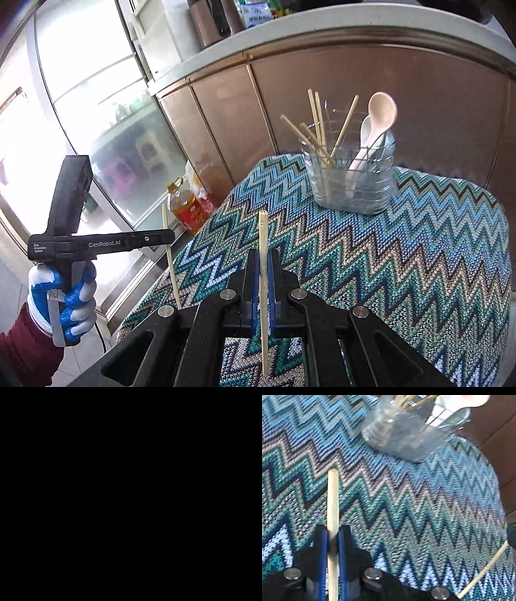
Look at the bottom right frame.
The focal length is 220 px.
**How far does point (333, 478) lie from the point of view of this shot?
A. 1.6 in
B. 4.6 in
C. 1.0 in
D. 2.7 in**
B

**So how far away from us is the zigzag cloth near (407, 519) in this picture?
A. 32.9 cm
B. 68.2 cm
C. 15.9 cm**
A

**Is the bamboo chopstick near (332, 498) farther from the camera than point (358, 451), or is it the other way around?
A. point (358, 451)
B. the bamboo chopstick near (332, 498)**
A

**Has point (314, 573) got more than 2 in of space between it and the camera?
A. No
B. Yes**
B

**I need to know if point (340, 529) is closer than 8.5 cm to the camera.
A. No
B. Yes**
A

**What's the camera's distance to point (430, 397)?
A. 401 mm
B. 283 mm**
B

